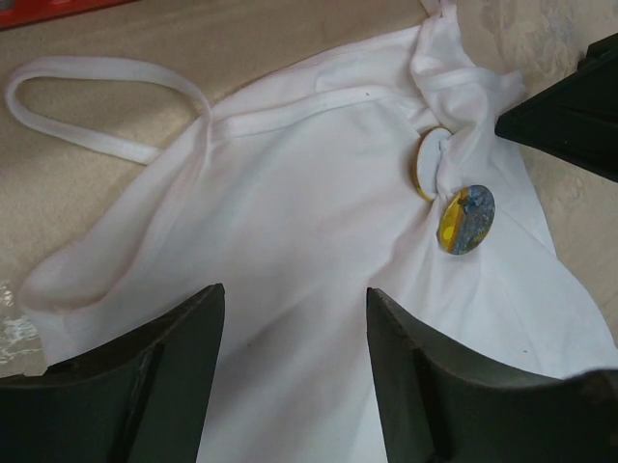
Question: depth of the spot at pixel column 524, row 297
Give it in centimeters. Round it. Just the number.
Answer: 25

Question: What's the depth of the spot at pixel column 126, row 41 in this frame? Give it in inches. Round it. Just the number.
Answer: 6

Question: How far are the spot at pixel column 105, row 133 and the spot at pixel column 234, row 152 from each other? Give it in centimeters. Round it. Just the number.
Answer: 5

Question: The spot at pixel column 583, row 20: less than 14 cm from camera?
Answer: Nope.

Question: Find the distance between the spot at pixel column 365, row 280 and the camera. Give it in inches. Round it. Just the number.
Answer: 8

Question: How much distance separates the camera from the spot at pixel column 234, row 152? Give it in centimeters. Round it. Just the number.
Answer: 17

